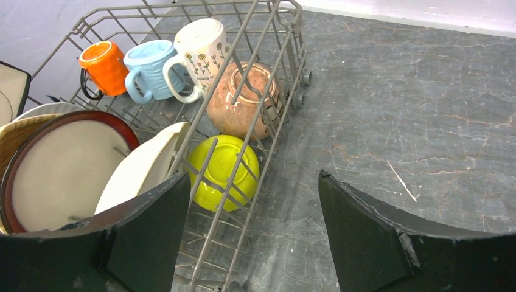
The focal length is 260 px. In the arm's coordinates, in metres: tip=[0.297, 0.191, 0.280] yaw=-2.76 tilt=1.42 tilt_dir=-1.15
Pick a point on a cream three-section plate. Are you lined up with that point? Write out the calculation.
Cream three-section plate: pixel (140, 173)
Spot straight below the gripper: (307, 249)
Offset right in the image ≈ -0.121 m
Offset up in the image ≈ 0.038 m
Image right, in the arm's axes = (cos(yaw), sin(yaw)) = (cos(-2.76), sin(-2.76)) = (-0.928, -0.372)
Image up, in the arm's axes = (-sin(yaw), cos(yaw)) = (0.372, -0.928)
Move = offset right × image right + offset up × image up = -0.121 × (-0.928, -0.372) + 0.038 × (0.372, -0.928) = (0.126, 0.010) m
Target = tip + move = (0.297, 0.191) + (0.126, 0.010) = (0.423, 0.201) m
Length of the move = √(0.126² + 0.010²) = 0.126 m
Lined up (within 0.02 m)? 0.126 ≥ 0.02, so no
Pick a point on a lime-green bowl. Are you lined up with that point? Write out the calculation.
Lime-green bowl: pixel (230, 144)
Spot straight below the gripper: (307, 249)
Offset right in the image ≈ -0.077 m
Offset up in the image ≈ 0.119 m
Image right, in the arm's axes = (cos(yaw), sin(yaw)) = (cos(-2.76), sin(-2.76)) = (-0.928, -0.372)
Image up, in the arm's axes = (-sin(yaw), cos(yaw)) = (0.372, -0.928)
Move = offset right × image right + offset up × image up = -0.077 × (-0.928, -0.372) + 0.119 × (0.372, -0.928) = (0.116, -0.082) m
Target = tip + move = (0.297, 0.191) + (0.116, -0.082) = (0.413, 0.109) m
Length of the move = √(0.116² + (-0.082)²) = 0.142 m
Lined up (within 0.02 m)? 0.142 ≥ 0.02, so no
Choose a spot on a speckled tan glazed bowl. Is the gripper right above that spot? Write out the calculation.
Speckled tan glazed bowl: pixel (232, 117)
Spot straight below the gripper: (307, 249)
Offset right in the image ≈ -0.077 m
Offset up in the image ≈ 0.165 m
Image right, in the arm's axes = (cos(yaw), sin(yaw)) = (cos(-2.76), sin(-2.76)) = (-0.928, -0.372)
Image up, in the arm's axes = (-sin(yaw), cos(yaw)) = (0.372, -0.928)
Move = offset right × image right + offset up × image up = -0.077 × (-0.928, -0.372) + 0.165 × (0.372, -0.928) = (0.133, -0.124) m
Target = tip + move = (0.297, 0.191) + (0.133, -0.124) = (0.430, 0.067) m
Length of the move = √(0.133² + (-0.124)²) = 0.182 m
Lined up (within 0.02 m)? 0.182 ≥ 0.02, so no
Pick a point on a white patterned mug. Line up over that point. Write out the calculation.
White patterned mug: pixel (201, 44)
Spot straight below the gripper: (307, 249)
Offset right in the image ≈ -0.115 m
Offset up in the image ≈ 0.277 m
Image right, in the arm's axes = (cos(yaw), sin(yaw)) = (cos(-2.76), sin(-2.76)) = (-0.928, -0.372)
Image up, in the arm's axes = (-sin(yaw), cos(yaw)) = (0.372, -0.928)
Move = offset right × image right + offset up × image up = -0.115 × (-0.928, -0.372) + 0.277 × (0.372, -0.928) = (0.210, -0.214) m
Target = tip + move = (0.297, 0.191) + (0.210, -0.214) = (0.507, -0.023) m
Length of the move = √(0.210² + (-0.214)²) = 0.300 m
Lined up before moving (within 0.02 m)? 0.300 ≥ 0.02, so no
